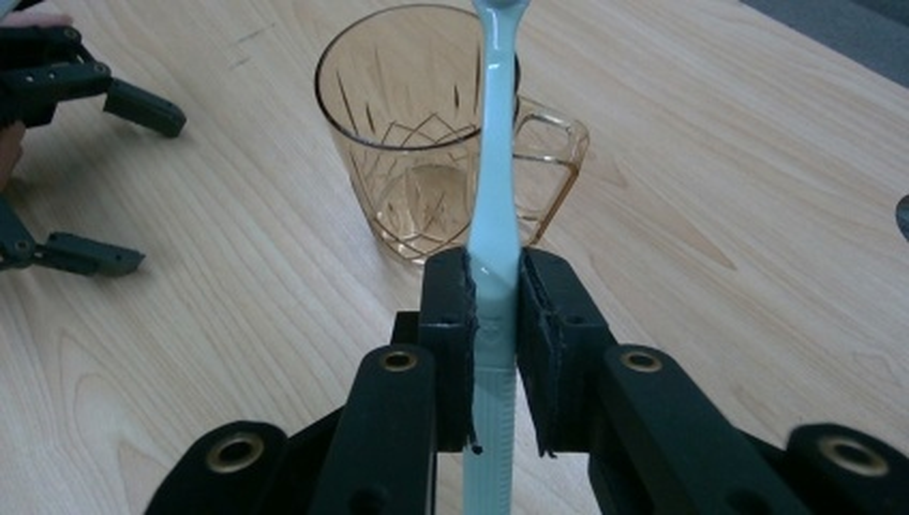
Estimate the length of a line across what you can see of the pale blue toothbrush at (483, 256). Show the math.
Physical span: about 1.1 cm
Edges: (465, 256), (517, 258)
Span in the image = sqrt((517 - 465)^2 + (258 - 256)^2) = 52 px
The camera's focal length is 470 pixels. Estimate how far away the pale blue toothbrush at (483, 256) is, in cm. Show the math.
Distance = focal length * physical span / span in the image = 470 * 1.1 / 52 = 9.9 cm
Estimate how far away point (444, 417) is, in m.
0.079
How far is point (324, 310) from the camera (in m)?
0.238
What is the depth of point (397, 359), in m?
0.072
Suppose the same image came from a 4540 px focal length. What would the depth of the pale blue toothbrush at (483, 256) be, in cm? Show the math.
Distance = focal length * physical span / span in the image = 4540 * 1.1 / 52 = 96.0 cm
